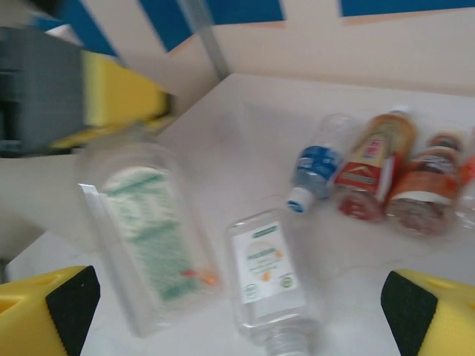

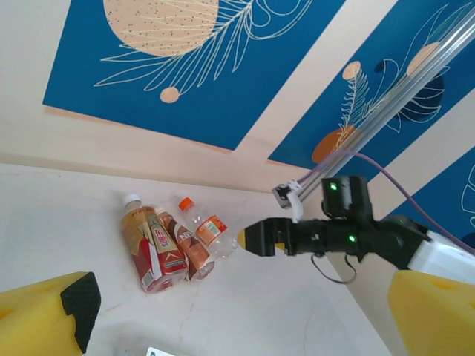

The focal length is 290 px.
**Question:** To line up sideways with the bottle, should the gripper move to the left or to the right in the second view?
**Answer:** Left

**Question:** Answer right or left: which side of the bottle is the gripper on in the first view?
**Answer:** Left

